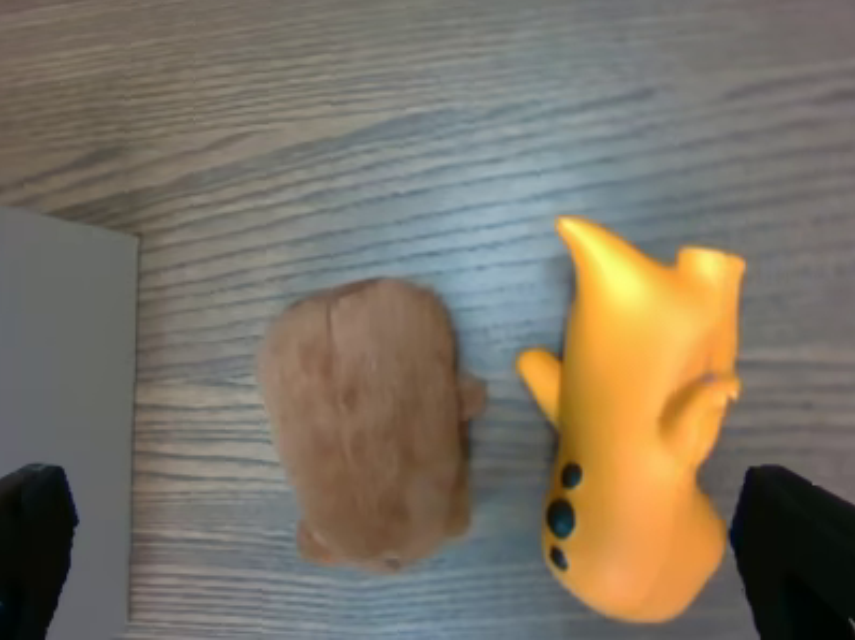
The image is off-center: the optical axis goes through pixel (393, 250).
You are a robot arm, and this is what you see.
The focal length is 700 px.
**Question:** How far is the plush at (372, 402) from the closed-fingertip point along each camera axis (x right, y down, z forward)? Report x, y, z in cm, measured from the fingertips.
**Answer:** (-0.7, 1.6, 14.0)

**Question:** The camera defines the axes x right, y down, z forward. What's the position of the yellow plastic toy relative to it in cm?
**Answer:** (8.5, 5.0, 24.2)

